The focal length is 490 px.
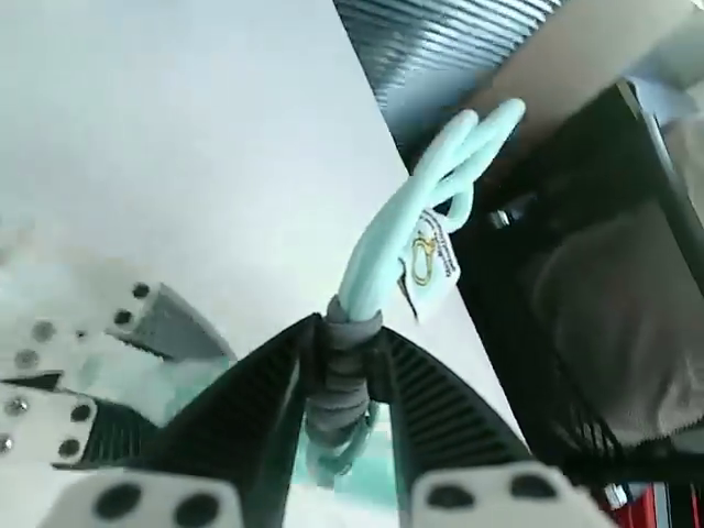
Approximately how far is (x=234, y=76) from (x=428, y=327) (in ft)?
1.07

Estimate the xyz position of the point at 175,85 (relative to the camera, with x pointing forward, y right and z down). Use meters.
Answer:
(0.461, -0.174, -0.166)

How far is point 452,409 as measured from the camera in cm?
10.0

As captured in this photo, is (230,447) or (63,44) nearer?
(230,447)

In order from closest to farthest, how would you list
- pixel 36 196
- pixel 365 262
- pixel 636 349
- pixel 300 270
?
pixel 365 262
pixel 36 196
pixel 300 270
pixel 636 349

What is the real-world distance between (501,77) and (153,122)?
2.600 feet

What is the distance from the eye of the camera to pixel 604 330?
66.5 cm

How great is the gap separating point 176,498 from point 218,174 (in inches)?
15.95

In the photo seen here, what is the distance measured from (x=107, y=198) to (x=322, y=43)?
1.185 feet

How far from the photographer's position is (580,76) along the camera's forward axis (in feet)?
3.33

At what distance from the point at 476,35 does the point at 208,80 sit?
1.985ft

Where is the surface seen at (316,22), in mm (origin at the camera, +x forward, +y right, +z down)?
(633, -60, -307)

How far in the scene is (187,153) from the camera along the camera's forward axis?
0.44 metres

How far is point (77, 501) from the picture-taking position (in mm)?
73

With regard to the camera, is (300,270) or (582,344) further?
(582,344)

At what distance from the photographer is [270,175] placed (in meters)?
0.48

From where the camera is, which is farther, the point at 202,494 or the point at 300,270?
the point at 300,270

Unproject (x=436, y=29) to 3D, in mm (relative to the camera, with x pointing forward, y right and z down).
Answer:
(877, 128, -415)

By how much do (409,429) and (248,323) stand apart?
0.33m

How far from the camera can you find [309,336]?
0.418 ft

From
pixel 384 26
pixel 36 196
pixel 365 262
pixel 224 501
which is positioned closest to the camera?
pixel 224 501

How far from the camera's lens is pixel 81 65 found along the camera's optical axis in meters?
0.41

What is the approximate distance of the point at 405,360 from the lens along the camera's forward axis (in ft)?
0.39
